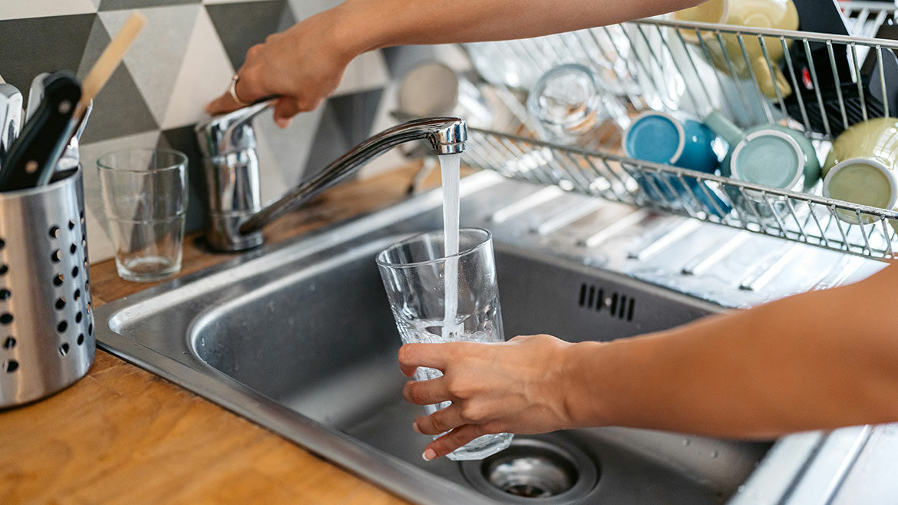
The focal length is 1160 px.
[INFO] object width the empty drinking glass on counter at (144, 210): 6.1 cm
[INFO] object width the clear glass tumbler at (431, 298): 7.3 cm
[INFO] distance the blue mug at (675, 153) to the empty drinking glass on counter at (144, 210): 40.5 cm
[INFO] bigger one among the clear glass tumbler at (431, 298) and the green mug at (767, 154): the clear glass tumbler
